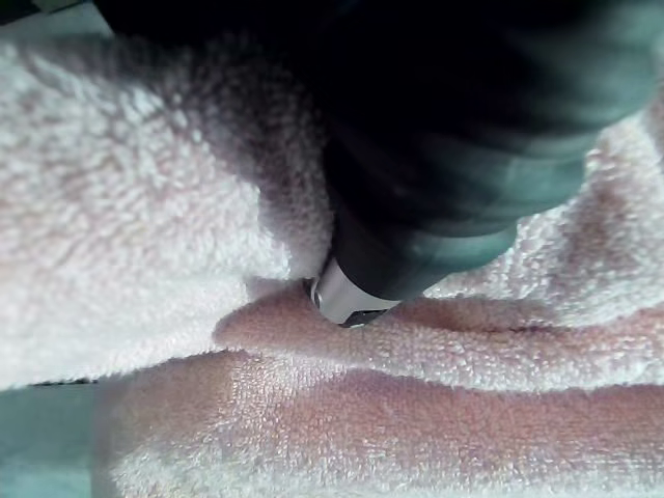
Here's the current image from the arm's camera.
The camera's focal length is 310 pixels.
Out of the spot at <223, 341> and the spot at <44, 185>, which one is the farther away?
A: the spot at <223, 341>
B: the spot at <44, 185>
A: the spot at <223, 341>
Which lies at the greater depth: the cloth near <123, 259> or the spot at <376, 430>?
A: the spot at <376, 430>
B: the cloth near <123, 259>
A: the spot at <376, 430>
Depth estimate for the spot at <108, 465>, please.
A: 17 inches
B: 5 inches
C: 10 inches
B: 5 inches
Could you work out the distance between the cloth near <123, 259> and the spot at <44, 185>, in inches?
1 inch
